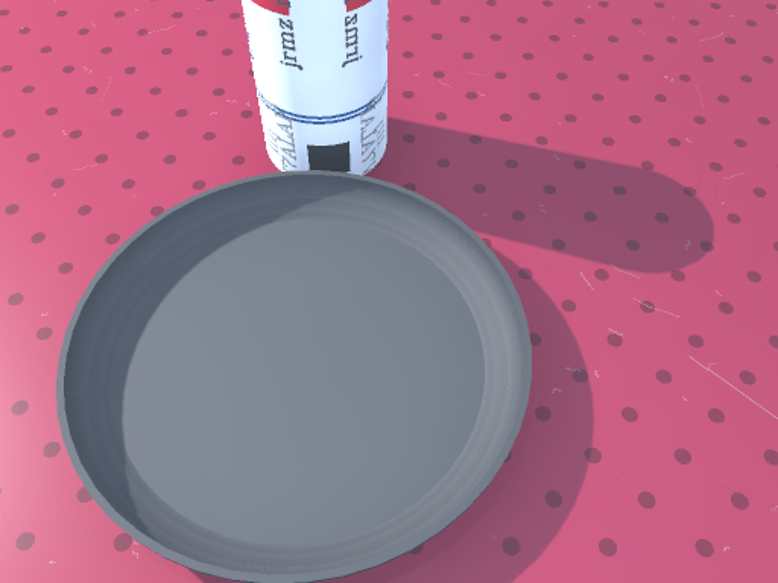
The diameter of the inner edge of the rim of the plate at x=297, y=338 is 192 millimeters.
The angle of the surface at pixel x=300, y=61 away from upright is 0°.
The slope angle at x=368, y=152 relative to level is 90°.
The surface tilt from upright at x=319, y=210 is 61°.
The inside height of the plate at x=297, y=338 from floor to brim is 17 millimeters.
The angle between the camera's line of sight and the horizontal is 55°.
